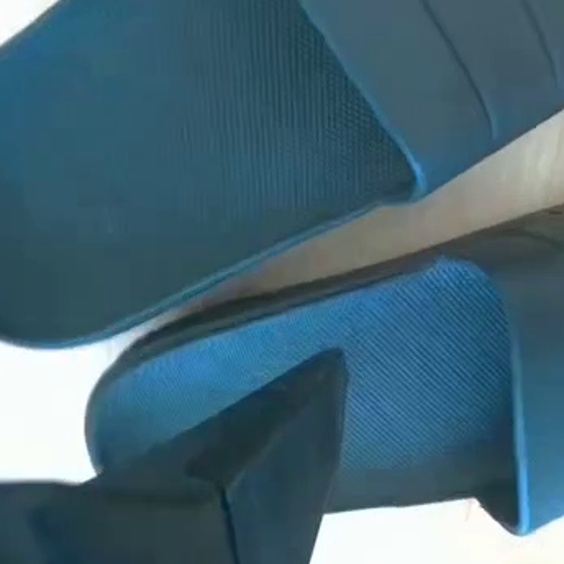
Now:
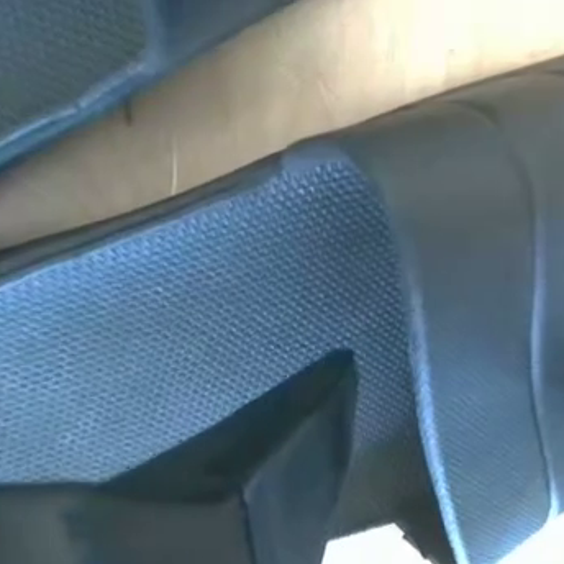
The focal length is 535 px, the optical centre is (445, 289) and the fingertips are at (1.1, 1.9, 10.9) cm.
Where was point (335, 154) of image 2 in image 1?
[468, 262]
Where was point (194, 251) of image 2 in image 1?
[378, 307]
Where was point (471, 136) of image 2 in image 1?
[548, 260]
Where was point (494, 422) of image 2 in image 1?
[561, 436]
